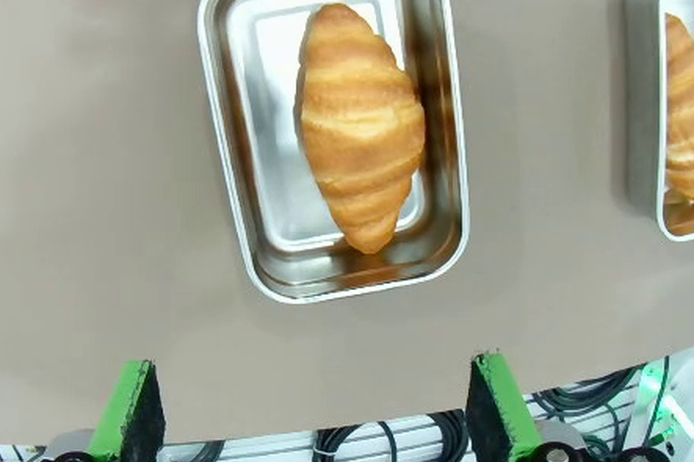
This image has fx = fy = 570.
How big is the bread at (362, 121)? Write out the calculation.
Physical span ≈ 13.5 cm
Edge pixels: (362, 19), (362, 251)
Apparent span = 251 - 19 = 232 px
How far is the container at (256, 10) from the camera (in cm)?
29.7
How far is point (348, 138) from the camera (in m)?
0.295
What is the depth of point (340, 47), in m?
0.291
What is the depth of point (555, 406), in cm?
60.8
